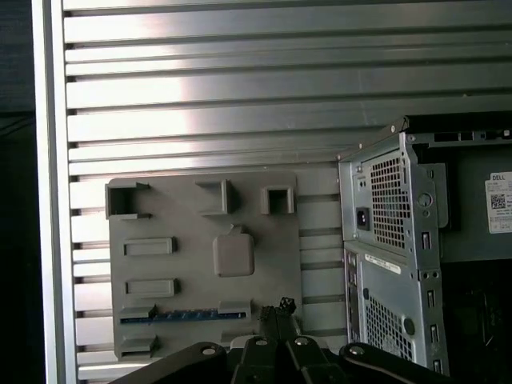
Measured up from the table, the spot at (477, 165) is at 157mm.
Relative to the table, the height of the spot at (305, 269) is 0mm.
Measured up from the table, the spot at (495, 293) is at 15mm.
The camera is 375mm above the table.
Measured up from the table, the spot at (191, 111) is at 0mm.
